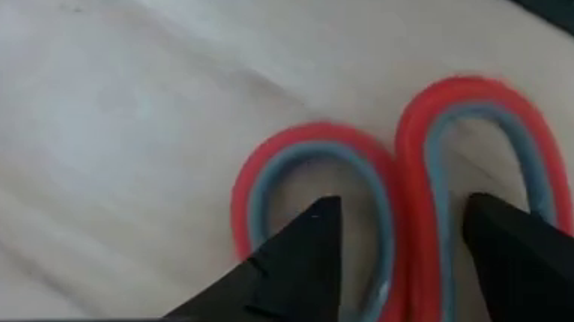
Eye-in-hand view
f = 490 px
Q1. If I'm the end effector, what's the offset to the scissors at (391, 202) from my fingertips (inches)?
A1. 0.2 inches to the left, 0.6 inches up and 1.0 inches back from the fingertips.

